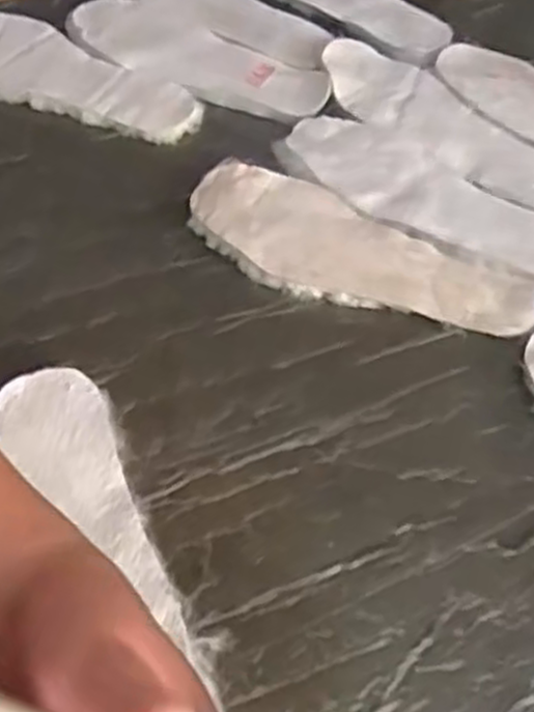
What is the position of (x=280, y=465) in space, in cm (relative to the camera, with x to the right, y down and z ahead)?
(0.8, 6.4, 49.4)

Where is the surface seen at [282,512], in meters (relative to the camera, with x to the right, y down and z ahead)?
(0.009, 0.087, 0.476)

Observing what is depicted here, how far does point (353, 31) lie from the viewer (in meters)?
0.741

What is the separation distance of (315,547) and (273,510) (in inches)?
1.25

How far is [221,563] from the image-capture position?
0.459 meters

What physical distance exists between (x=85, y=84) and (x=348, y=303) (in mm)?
318

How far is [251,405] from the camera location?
51.5 centimetres

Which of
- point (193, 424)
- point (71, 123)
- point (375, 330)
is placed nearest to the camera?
point (193, 424)

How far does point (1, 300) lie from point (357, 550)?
0.298m

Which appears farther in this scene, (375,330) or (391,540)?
(375,330)

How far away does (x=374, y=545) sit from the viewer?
18.27 inches

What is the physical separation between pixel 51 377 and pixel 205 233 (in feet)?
0.529

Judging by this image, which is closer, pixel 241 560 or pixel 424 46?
pixel 241 560

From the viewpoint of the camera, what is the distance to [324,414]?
1.688 feet

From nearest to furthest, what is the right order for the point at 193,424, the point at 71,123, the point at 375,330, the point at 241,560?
1. the point at 241,560
2. the point at 193,424
3. the point at 375,330
4. the point at 71,123

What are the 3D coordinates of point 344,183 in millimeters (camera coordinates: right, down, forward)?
(60, -132, 623)

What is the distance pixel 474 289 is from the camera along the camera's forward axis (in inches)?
22.17

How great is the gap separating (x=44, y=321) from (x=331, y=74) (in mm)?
330

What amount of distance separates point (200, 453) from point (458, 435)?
6.20 inches

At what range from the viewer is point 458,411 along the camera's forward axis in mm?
523

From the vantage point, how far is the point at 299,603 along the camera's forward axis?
44.7cm

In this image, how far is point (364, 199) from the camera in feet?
2.003

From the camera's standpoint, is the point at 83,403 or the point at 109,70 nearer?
the point at 83,403
